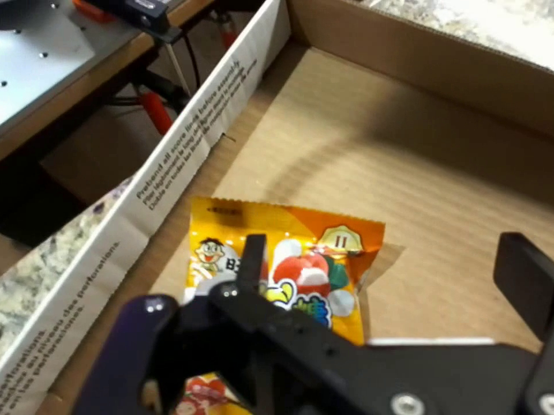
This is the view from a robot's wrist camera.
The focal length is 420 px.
Q1. the spot at pixel <338, 113> further than 100 millimetres from cam
(Y/N)
A1. Y

Q2. How much depth separates the spot at pixel <201, 276> from the spot at pixel <83, 234>?
A2. 47 millimetres

Q3. For this image, is the camera closer to the spot at pixel <178, 296> or not, when compared with the spot at pixel <230, 320>? (Y/N)
A3. N

